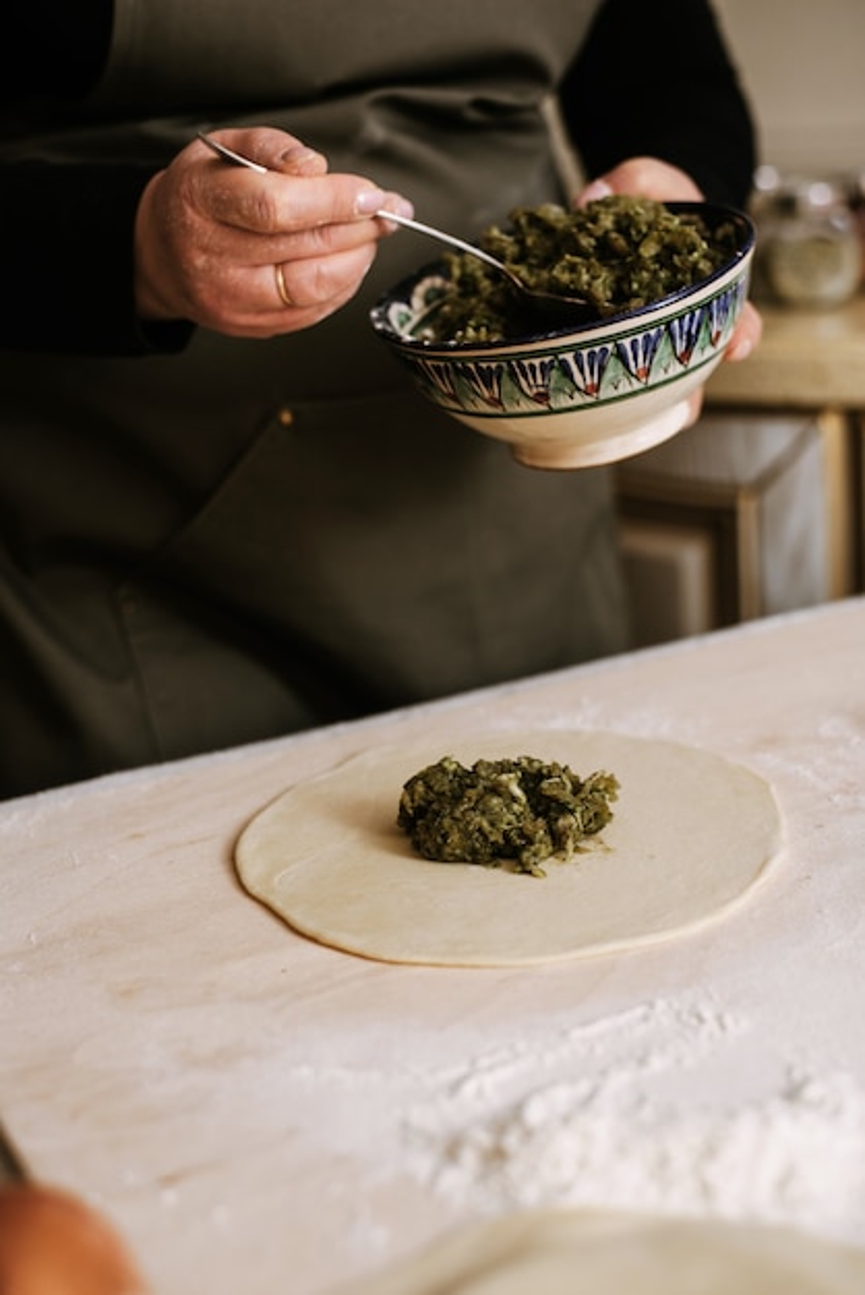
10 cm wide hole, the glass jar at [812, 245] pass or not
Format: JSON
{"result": true}
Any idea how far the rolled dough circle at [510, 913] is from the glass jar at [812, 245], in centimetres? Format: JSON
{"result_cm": 82.1}
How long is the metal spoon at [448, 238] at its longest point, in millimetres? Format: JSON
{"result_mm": 174}
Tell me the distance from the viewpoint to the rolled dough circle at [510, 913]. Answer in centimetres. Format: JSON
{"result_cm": 83.0}
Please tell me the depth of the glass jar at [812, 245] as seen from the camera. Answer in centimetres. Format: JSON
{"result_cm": 153.1}
